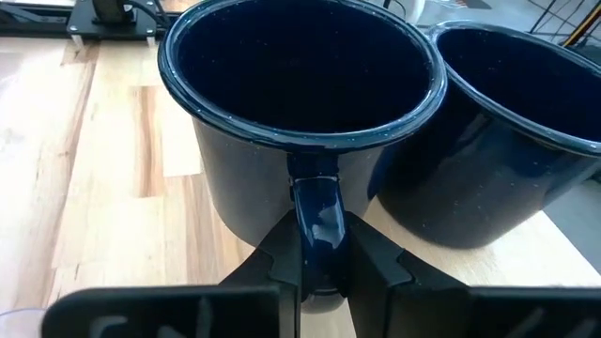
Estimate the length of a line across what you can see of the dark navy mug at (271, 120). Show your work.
Actual size ≈ 8.7 cm
Opposite edges: (158, 63), (381, 176)
Size in the image = √((381 − 158)² + (176 − 63)²) = 250 px
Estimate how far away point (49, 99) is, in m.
0.40
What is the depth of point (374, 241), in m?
0.08
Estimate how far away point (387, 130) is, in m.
0.09
